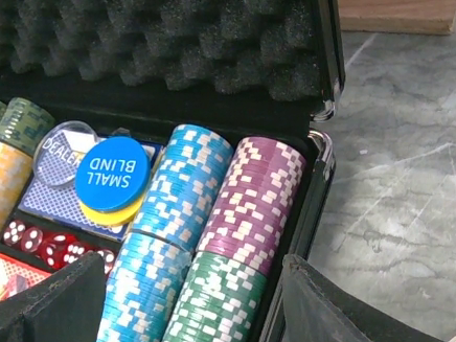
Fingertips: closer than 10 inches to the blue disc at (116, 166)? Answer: Yep
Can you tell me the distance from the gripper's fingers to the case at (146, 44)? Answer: About 6.4 inches
